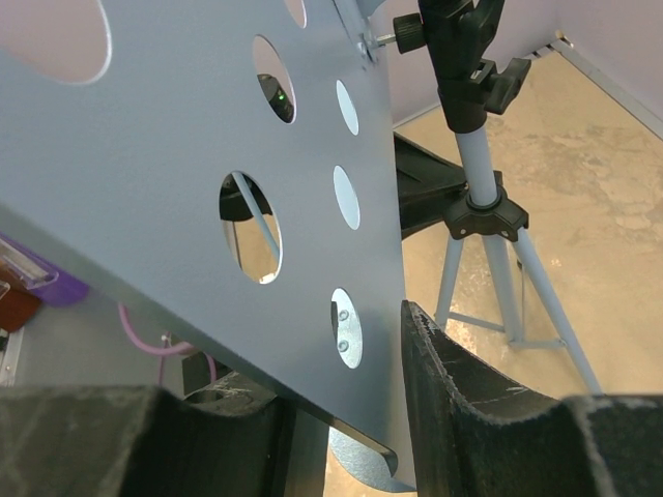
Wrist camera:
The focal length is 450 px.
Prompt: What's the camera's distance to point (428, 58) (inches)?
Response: approx. 33.3in

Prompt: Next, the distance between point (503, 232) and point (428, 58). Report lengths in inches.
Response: approx. 24.6in

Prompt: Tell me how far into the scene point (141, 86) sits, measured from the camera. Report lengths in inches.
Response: approx. 2.7in

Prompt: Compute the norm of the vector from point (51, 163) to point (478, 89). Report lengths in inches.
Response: approx. 9.3in

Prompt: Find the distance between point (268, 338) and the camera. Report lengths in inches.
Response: approx. 3.1in

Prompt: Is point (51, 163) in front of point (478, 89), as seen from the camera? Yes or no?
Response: yes

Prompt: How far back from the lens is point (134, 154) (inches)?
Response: approx. 2.5in

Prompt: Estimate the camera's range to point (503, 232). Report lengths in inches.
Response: approx. 13.1in

